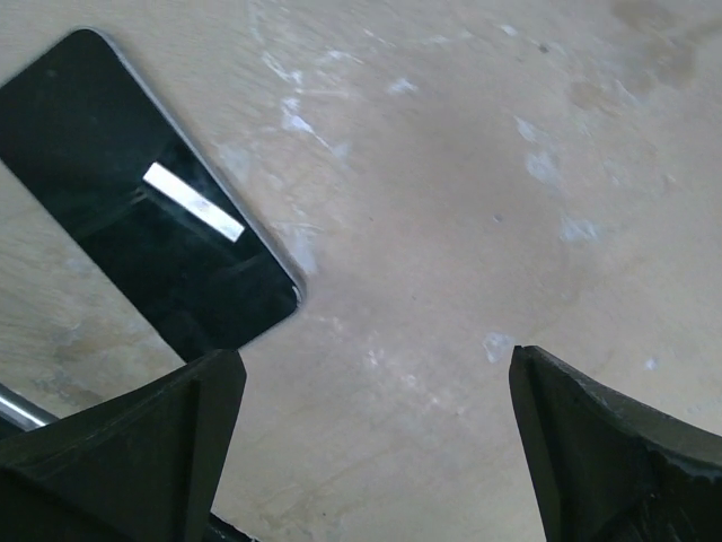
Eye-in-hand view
If we only count the gripper's forward direction, how far is the phone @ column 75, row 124 from the fingertips, in cm?
=> 10.5
Give me the side offset to the phone, measured from the fingertips. (Unit: cm) Use signs: + is left.
=> +13.3
